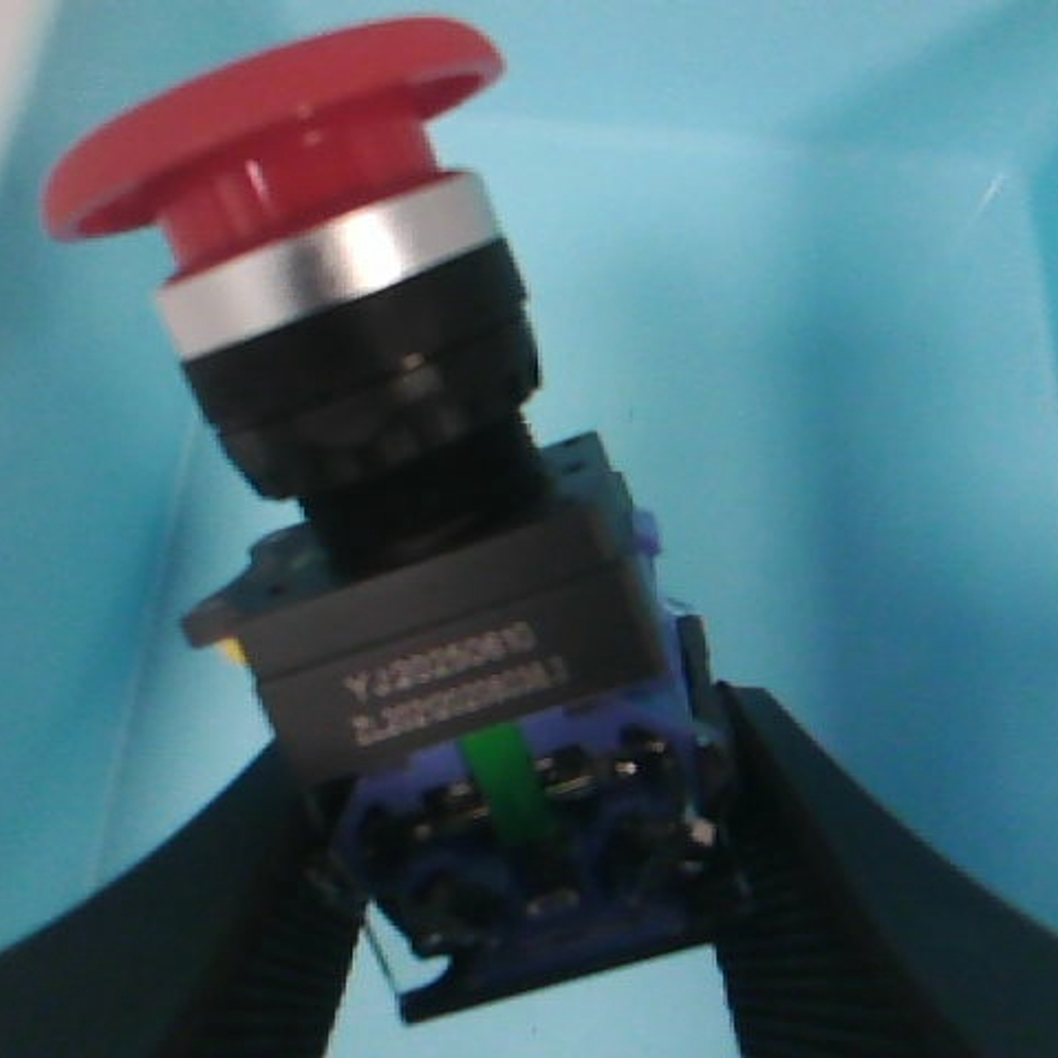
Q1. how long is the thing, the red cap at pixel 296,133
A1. 1.5 inches

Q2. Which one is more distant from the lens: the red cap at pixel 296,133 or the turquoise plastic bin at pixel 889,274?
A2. the turquoise plastic bin

